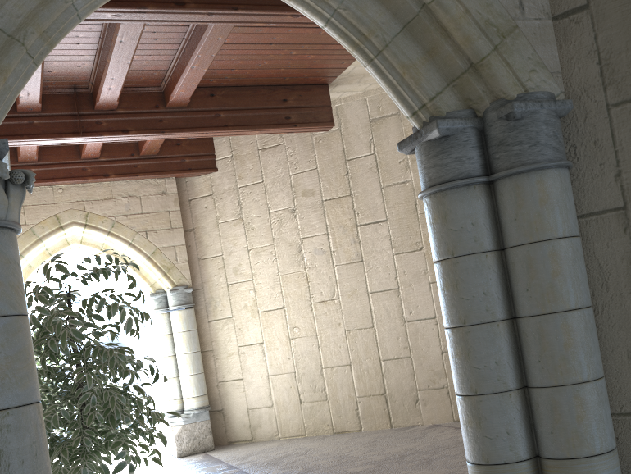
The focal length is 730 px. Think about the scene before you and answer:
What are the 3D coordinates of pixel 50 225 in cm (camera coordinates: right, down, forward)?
(-265, -11, 733)

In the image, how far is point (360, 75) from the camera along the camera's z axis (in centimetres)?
684

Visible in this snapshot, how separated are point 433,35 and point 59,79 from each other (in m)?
4.17

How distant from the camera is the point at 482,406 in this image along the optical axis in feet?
7.72

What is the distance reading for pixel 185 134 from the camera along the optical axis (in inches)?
251

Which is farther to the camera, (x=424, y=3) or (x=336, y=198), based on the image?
(x=336, y=198)

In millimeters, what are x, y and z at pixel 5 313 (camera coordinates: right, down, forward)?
(-787, 195, 1844)

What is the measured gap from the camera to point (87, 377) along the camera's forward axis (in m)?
2.87

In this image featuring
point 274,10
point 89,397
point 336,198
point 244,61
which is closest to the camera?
point 89,397

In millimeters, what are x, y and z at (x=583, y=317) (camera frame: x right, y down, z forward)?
(857, 257, 2292)

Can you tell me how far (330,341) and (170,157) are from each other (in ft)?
8.41

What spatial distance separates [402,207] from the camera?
7.13m

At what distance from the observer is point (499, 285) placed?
2.39m

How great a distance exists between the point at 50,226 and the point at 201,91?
7.25 feet

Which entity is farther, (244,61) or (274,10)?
(244,61)

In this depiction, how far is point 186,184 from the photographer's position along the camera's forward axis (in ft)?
26.5

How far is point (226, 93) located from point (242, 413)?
3356 millimetres

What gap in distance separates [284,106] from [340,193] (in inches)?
44.5

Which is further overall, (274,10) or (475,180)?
(274,10)

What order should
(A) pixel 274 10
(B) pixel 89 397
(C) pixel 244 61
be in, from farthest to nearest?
1. (C) pixel 244 61
2. (A) pixel 274 10
3. (B) pixel 89 397

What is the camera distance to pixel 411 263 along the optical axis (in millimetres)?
7070

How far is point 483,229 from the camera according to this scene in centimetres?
241

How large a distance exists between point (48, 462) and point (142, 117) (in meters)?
4.67
